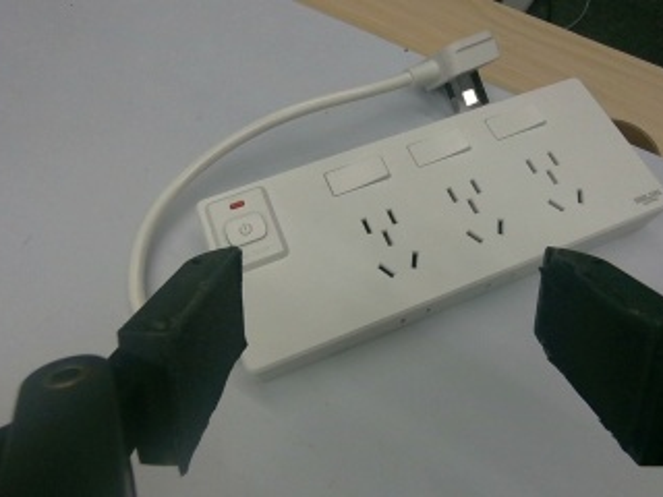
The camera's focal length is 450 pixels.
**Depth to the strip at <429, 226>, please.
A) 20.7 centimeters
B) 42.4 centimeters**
A

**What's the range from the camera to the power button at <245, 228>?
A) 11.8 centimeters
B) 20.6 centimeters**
B

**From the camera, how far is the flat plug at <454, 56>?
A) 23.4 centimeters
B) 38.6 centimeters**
A

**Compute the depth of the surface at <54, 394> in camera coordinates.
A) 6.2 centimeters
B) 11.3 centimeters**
A

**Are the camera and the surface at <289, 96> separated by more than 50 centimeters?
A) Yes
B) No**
B

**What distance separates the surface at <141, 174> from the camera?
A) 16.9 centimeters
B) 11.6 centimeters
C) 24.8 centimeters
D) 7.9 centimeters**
C

